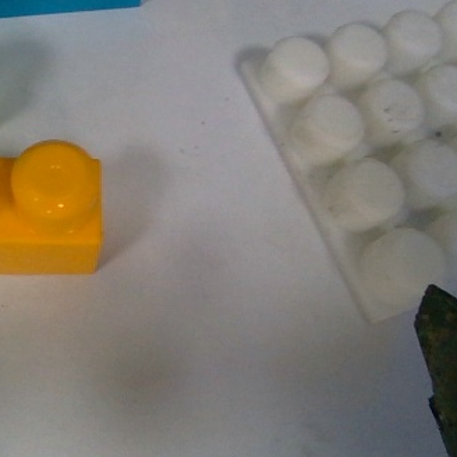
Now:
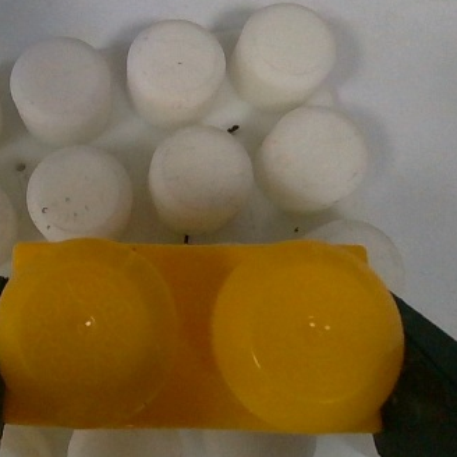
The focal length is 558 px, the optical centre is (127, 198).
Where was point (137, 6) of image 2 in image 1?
[352, 14]
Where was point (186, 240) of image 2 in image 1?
[440, 136]
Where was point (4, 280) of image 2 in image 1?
on the gripper
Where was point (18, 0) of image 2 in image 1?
[283, 14]
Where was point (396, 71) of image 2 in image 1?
out of view
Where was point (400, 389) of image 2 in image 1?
on the gripper
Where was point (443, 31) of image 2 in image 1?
out of view
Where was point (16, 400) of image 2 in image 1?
on the gripper
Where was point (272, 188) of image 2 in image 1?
out of view
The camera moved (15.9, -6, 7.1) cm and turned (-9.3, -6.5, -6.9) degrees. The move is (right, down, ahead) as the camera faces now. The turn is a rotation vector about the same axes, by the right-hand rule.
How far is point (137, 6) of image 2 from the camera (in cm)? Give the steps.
Match in image 1: (352, 14)
Lens distortion: small
Without the rotation = (352, 14) rotated by (9.3, 6.5, 6.9) degrees = (478, -71)
Parallax in x = 478 - 137 = 341 px
Pixels from centre = 478 - 127 = 351 px
Depth = (focal length * move right - pixels from centre * move ahead) / parallax = (558 * 15.9 - 351 * 7.1) / 341 = (8872.2 - 2492.1) / 341 = 6380.1 / 341 = 18.7 cm
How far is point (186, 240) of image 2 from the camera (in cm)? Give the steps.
Match in image 1: (440, 136)
Lens distortion: small
Without the rotation = (440, 136) rotated by (9.3, 6.5, 6.9) degrees = (551, 80)
Parallax in x = 551 - 186 = 365 px
Pixels from centre = 551 - 127 = 424 px
Depth = (focal length * move right - pixels from centre * move ahead) / parallax = (558 * 15.9 - 424 * 7.1) / 365 = (8872.2 - 3010.4) / 365 = 5861.8 / 365 = 16.1 cm
